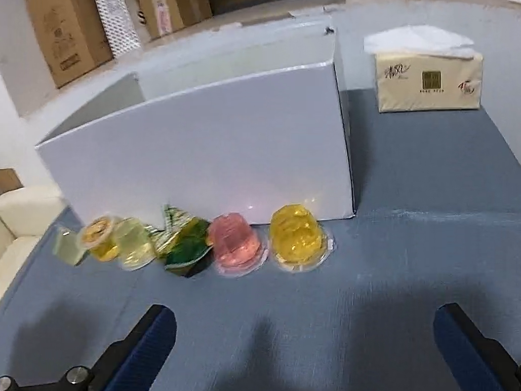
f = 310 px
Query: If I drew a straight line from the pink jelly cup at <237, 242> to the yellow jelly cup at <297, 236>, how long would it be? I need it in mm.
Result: Approximately 43 mm
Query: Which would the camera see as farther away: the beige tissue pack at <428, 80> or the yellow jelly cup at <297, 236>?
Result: The beige tissue pack
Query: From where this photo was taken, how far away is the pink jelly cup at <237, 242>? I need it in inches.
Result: Approximately 8.4 in
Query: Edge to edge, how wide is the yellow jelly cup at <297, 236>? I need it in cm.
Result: Approximately 3.7 cm
